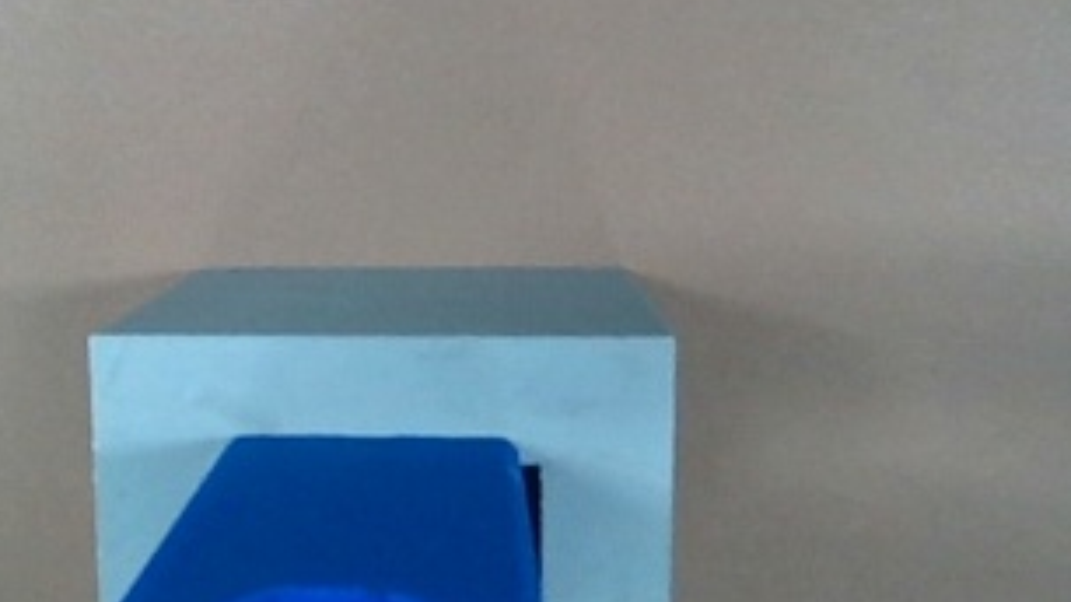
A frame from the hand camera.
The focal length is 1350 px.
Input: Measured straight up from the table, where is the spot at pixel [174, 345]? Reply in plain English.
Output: Measured up from the table, the spot at pixel [174, 345] is at 8.0 cm.
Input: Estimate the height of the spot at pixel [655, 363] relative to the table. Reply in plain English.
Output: Measured up from the table, the spot at pixel [655, 363] is at 7.8 cm.
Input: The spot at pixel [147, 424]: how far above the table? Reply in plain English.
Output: Measured up from the table, the spot at pixel [147, 424] is at 8.1 cm.
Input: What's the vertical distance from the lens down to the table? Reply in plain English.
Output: The lens's height over the table is 28.1 cm.
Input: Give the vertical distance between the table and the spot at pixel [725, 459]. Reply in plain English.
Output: The spot at pixel [725, 459] is 0.0 cm above the table.
